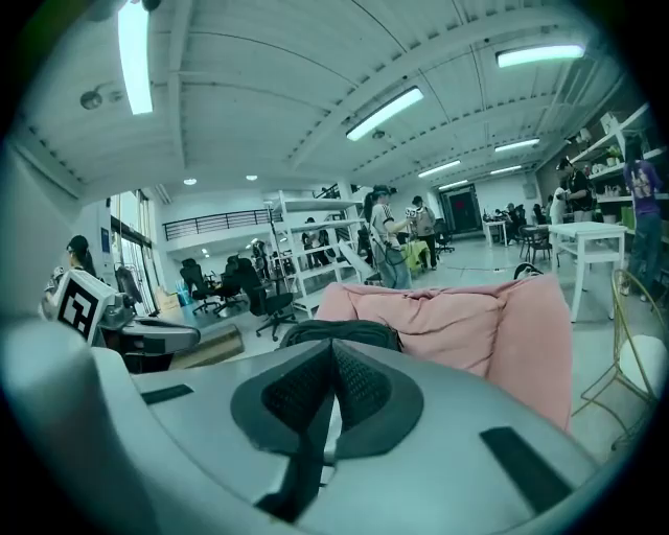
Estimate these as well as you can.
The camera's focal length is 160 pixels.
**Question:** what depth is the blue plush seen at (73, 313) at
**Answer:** Blue plush not found

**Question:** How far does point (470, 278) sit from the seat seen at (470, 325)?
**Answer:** About 2.90 meters

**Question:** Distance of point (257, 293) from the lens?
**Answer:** About 2.01 meters

